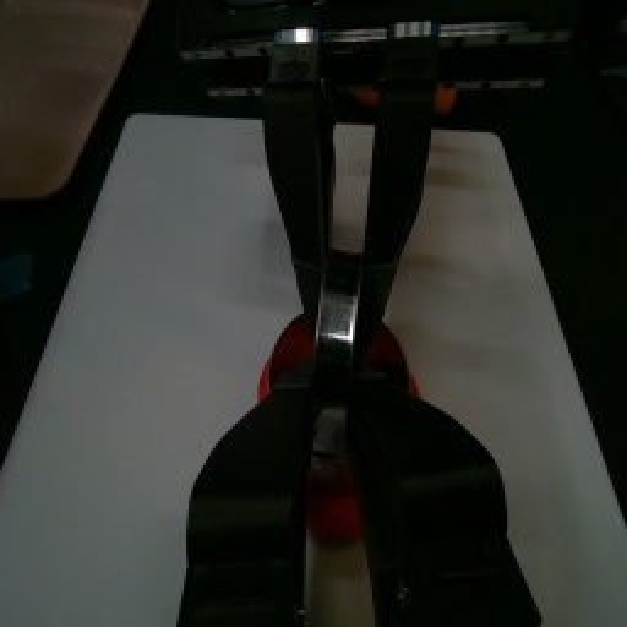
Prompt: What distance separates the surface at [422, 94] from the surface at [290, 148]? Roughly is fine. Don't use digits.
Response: Five centimetres.

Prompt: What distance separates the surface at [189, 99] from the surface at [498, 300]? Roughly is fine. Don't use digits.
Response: Twenty-three centimetres.

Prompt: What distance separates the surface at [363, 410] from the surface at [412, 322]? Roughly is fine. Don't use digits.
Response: Ten centimetres.

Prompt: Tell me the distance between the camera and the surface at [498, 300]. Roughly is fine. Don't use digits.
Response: Twenty-one centimetres.

